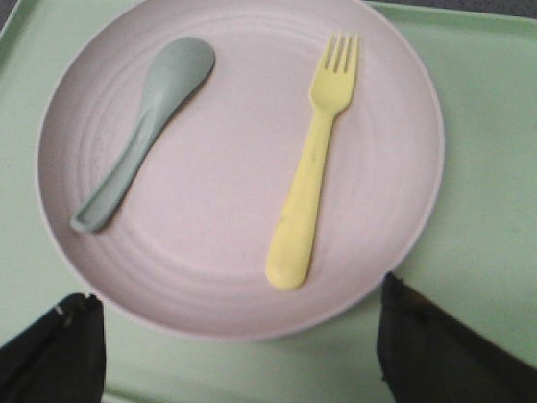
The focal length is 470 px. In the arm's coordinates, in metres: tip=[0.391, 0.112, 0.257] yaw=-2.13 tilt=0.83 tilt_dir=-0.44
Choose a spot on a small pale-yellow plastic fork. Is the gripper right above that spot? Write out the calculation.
Small pale-yellow plastic fork: pixel (287, 263)
Spot straight below the gripper: (275, 380)
Gap right in the picture ≈ 0.010 m
Gap up in the picture ≈ 0.055 m
Picture right, in the arm's axes = (cos(yaw), sin(yaw)) = (cos(-2.13), sin(-2.13)) = (-0.531, -0.848)
Picture up, in the arm's axes = (-sin(yaw), cos(yaw)) = (0.848, -0.531)
Move = gap right × picture right + gap up × picture up = 0.010 × (-0.531, -0.848) + 0.055 × (0.848, -0.531) = (0.041, -0.038) m
New position = tip + move = (0.391, 0.112) + (0.041, -0.038) = (0.432, 0.074) m
Length of the move = √(0.041² + (-0.038)²) = 0.056 m
Lined up (within 0.02 m)? 0.056 ≥ 0.02, so no
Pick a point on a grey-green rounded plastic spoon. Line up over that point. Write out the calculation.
Grey-green rounded plastic spoon: pixel (183, 63)
Spot straight below the gripper: (275, 380)
Gap right in the picture ≈ -0.046 m
Gap up in the picture ≈ 0.186 m
Picture right, in the arm's axes = (cos(yaw), sin(yaw)) = (cos(-2.13), sin(-2.13)) = (-0.531, -0.848)
Picture up, in the arm's axes = (-sin(yaw), cos(yaw)) = (0.848, -0.531)
Move = gap right × picture right + gap up × picture up = -0.046 × (-0.531, -0.848) + 0.186 × (0.848, -0.531) = (0.182, -0.060) m
New position = tip + move = (0.391, 0.112) + (0.182, -0.060) = (0.573, 0.052) m
Length of the move = √(0.182² + (-0.060)²) = 0.192 m
Already lined up (within 0.02 m)? 0.192 ≥ 0.02, so no
